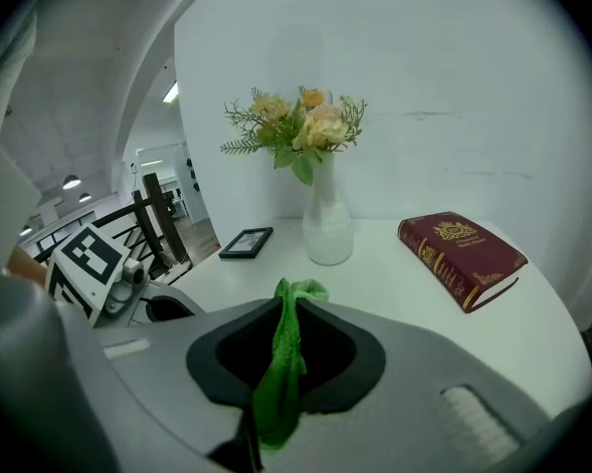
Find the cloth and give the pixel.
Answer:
[284,353]

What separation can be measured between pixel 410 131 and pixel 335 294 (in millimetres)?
426

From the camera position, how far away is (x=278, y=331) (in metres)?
0.100

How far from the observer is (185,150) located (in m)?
3.383

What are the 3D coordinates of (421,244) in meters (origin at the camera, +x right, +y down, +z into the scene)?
(0.227, 0.018, 0.233)

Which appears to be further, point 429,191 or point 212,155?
point 212,155

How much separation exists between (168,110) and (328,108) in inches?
199.56

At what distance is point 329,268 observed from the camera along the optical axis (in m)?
0.286

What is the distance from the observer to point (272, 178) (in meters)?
0.517

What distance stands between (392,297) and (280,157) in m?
0.255

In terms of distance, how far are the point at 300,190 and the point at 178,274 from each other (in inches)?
72.58

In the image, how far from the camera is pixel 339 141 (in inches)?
7.15

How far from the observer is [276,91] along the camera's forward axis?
0.356m

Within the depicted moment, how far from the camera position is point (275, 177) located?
0.510m

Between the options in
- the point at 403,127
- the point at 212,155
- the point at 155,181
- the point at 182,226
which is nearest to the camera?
the point at 403,127

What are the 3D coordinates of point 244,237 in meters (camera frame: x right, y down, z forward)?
(-0.164, 0.004, 0.469)

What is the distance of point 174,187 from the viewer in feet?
12.157

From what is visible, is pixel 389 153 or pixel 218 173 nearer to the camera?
pixel 389 153
